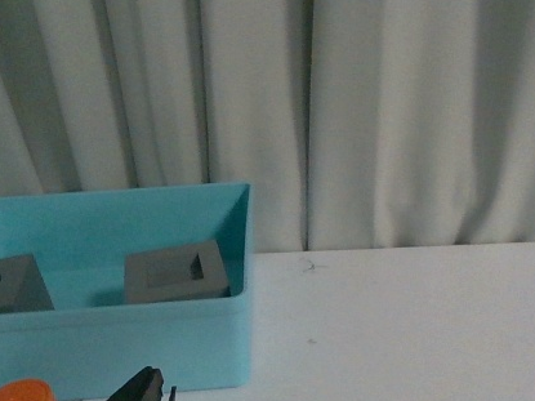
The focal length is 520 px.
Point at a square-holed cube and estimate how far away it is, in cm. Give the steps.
Pixel: (182, 272)
Edges: (126, 276), (223, 268)
Span in the image = √((223 − 126)² + (276 − 268)²) = 97 px
Actual span ≈ 8.9 cm
Distance from the camera = focal length × actual span / span in the image = 520 × 8.9 / 97 = 47.7 cm
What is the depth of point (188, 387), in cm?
45.2
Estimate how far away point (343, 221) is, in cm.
63.4
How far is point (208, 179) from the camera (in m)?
0.609
